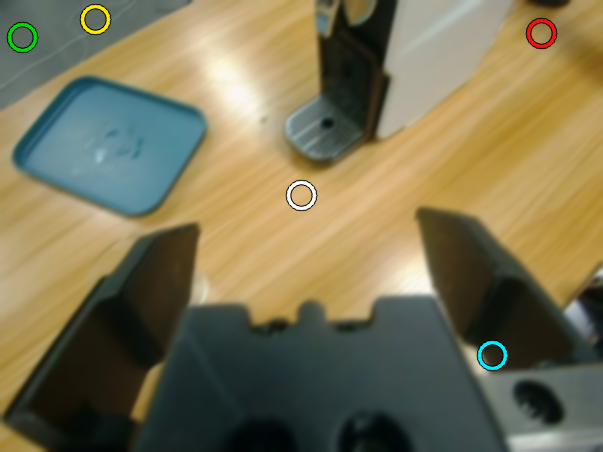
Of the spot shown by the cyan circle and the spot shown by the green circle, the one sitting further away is the spot shown by the green circle.
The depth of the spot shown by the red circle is 0.42 meters.
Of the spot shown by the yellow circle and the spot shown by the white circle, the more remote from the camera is the spot shown by the yellow circle.
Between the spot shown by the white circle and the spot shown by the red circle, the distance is 0.47 meters.
